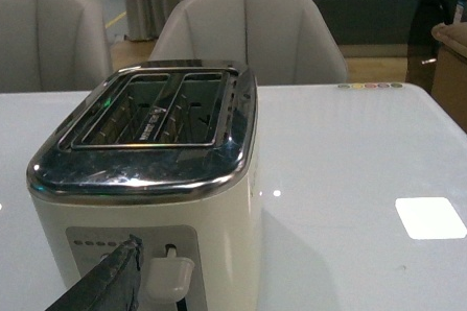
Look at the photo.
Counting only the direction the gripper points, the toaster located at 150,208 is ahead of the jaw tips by 13 cm.
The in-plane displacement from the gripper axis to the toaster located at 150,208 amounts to 8 cm to the left and 9 cm down.
